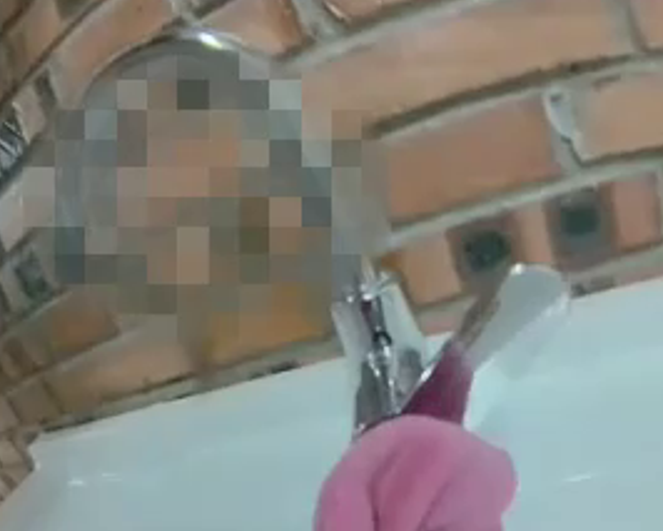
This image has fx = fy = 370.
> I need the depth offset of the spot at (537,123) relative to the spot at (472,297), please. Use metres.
-0.034 meters.
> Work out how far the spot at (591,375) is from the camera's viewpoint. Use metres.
0.191 meters.
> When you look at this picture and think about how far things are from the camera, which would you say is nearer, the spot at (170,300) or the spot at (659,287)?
The spot at (659,287).
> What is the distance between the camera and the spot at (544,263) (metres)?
0.225 meters.
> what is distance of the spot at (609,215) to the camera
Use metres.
0.208 meters.
